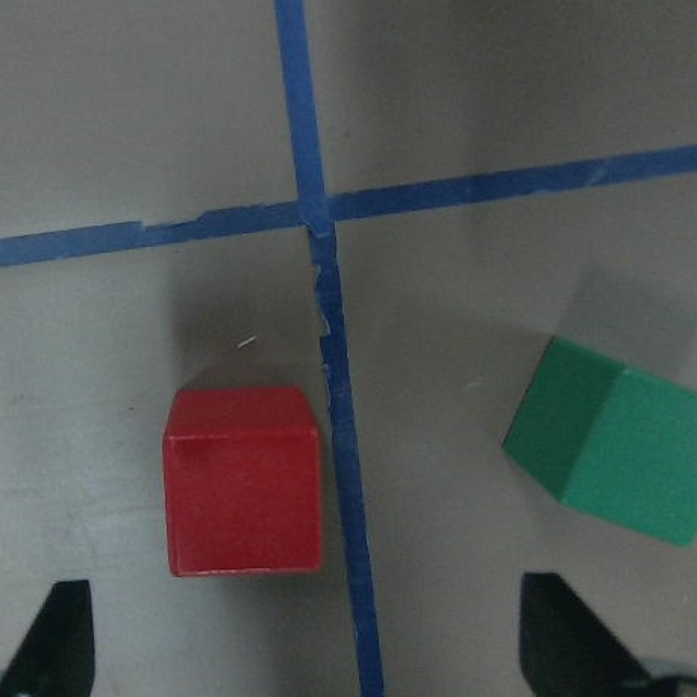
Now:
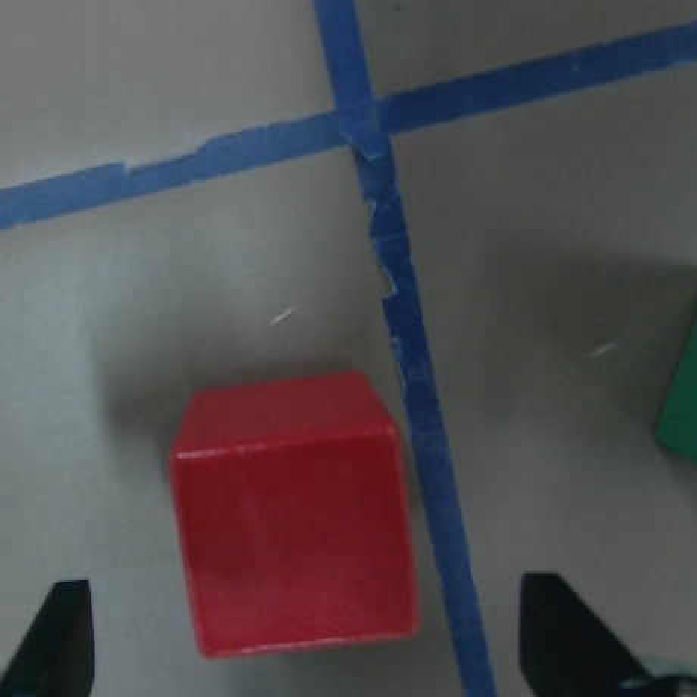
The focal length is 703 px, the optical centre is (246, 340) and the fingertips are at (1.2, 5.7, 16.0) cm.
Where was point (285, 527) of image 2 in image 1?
[236, 493]
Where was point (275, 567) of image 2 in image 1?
[226, 519]
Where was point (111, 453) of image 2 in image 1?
[112, 430]
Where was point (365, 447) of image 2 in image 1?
[296, 443]
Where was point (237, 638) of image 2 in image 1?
[197, 564]
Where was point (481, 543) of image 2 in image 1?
[374, 517]
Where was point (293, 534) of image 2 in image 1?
[241, 497]
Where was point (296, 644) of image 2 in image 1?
[238, 571]
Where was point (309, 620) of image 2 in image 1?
[248, 556]
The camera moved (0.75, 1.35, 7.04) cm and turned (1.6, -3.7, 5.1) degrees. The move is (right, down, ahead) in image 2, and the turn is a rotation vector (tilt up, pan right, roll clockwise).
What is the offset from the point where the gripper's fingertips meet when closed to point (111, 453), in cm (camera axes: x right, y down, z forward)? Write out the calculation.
Match in image 1: (112, 430)
Lens distortion: small
Corrected for the turn = (112, 430) rotated by (-1.6, 3.7, -5.1) degrees = (167, 459)
Parallax in x = 167 - 111 = 56 px
Pixels from centre = 167 - 246 = -79 px
Depth = (focal length * move right - pixels from centre * move ahead) / parallax = (703 * 0.75 - (-79) * 7.04) / 56 = (527.25 - (-556.16)) / 56 = 1083.41 / 56 = 19.3 cm
Right of the camera = (x - centre x) * depth / focal length = (111 - 246) * 19.3 / 703 = -3.7 cm
Down from the camera = (y - centre y) * depth / focal length = (453 - 340) * 19.3 / 703 = 3.1 cm
Offset = (right, down, depth) - fingertips = (-3.7, 3.1, 19.3) - (1.2, 5.7, 16.0) = (-4.9, -2.6, 3.3) cm
Between the fingers? no
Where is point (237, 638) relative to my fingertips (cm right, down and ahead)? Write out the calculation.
Match in image 1: (197, 564)
Lens distortion: small
Corrected for the turn = (197, 564) rotated by (-1.6, 3.7, -5.1) degrees = (263, 587)
Parallax in y = 587 - 638 = -51 px
Pixels from centre = 587 - 340 = 247 px
Depth = (focal length * move down - pixels from centre * move ahead) / parallax = (703 * 1.35 - 247 * 7.04) / (-51) = (949.05 - 1738.88) / (-51) = -789.83 / (-51) = 15.5 cm
Right of the camera = (x - centre x) * depth / focal length = (237 - 246) * 15.5 / 703 = -0.2 cm
Down from the camera = (y - centre y) * depth / focal length = (638 - 340) * 15.5 / 703 = 6.6 cm
Offset = (right, down, depth) - fingertips = (-0.2, 6.6, 15.5) - (1.2, 5.7, 16.0) = (-1.4, 0.9, -0.5) cm
Between the fingers? yes
